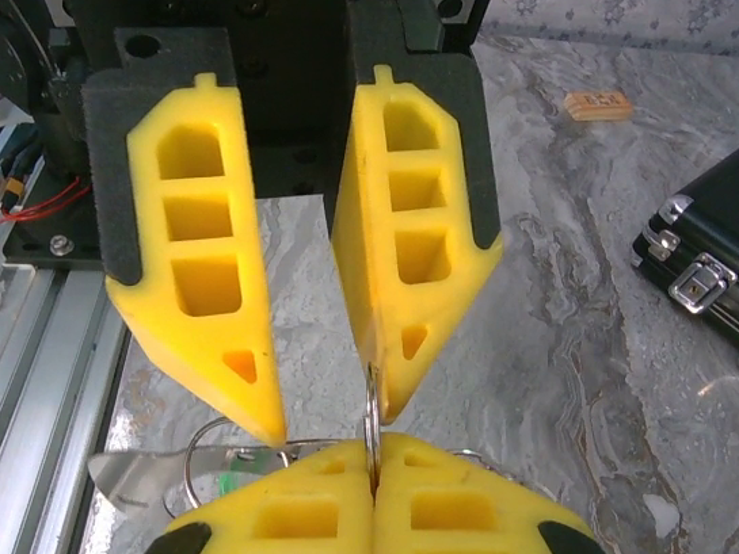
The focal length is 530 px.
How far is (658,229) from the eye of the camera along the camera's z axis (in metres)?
0.357

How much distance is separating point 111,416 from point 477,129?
258mm

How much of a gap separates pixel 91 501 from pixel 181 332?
0.220 m

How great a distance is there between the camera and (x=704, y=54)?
25.51 inches

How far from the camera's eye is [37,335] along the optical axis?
30.3 cm

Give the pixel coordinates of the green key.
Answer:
(224, 482)

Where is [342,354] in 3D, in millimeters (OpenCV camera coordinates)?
(-16, 46, 320)

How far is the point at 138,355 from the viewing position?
11.92 inches

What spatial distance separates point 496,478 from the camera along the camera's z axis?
74 mm

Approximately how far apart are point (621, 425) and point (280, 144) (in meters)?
0.276

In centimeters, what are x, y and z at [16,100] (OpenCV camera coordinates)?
(-20.6, -10.3, 30.3)

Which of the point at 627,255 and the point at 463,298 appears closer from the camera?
the point at 463,298

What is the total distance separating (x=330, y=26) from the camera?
11.1cm

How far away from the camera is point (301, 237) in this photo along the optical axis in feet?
1.227

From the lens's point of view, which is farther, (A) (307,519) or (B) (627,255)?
(B) (627,255)

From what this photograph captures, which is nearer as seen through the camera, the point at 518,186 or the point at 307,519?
the point at 307,519

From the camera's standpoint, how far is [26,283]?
32.3 cm

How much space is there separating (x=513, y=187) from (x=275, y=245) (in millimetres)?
205
